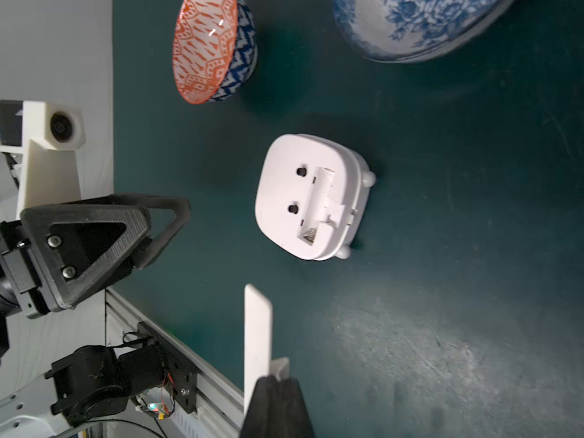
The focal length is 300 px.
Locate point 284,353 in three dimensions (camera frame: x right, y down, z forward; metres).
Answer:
(-0.009, 0.131, 0.306)

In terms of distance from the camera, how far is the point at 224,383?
365 millimetres

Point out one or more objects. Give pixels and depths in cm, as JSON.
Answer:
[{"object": "white cover", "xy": [257, 331], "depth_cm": 10.4}]

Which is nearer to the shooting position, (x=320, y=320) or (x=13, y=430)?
(x=320, y=320)

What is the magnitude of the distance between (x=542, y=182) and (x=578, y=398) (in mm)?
113

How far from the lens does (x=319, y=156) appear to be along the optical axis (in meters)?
0.234

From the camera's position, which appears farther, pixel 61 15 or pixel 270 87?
pixel 61 15

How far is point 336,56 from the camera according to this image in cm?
27.1

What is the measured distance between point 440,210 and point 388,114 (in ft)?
0.264

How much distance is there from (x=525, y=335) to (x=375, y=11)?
0.693ft

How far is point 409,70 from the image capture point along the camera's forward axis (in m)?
0.233

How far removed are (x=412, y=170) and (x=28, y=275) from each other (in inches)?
10.56

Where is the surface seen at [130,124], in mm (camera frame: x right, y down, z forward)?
(-316, -171, 554)

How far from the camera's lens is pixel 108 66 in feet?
2.019

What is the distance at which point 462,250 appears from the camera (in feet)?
0.685

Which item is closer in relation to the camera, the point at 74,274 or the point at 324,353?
the point at 74,274

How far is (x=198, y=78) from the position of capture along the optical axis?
31.7cm

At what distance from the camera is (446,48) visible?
18.6 cm
